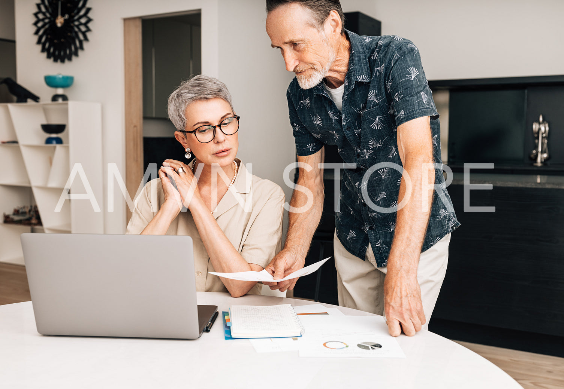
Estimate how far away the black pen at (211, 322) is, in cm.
115.5
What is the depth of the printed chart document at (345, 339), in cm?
106.8
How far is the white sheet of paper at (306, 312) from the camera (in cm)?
104.5
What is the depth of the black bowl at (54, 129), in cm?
423.0
